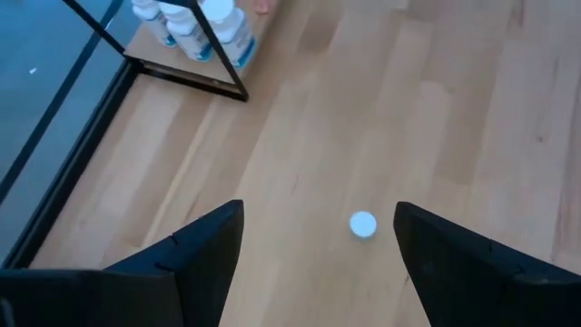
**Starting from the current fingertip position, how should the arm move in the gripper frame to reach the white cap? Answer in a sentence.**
Using the gripper's own axes, the move from the fingertips to the white cap is 63 mm to the right, 105 mm down and 170 mm forward.

